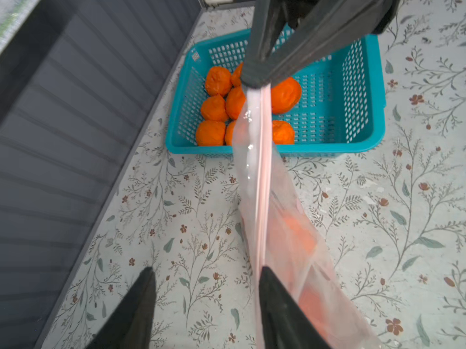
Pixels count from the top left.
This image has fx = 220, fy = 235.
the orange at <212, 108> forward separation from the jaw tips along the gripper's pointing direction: 40.7 cm
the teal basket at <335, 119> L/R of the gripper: Right
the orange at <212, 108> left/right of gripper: Right
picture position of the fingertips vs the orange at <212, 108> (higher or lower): Lower
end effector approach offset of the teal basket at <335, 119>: 33.4 cm
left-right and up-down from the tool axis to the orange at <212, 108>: 1.7 cm right, then 4.4 cm down
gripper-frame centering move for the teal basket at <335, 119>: 24.7 cm right, then 4.2 cm down
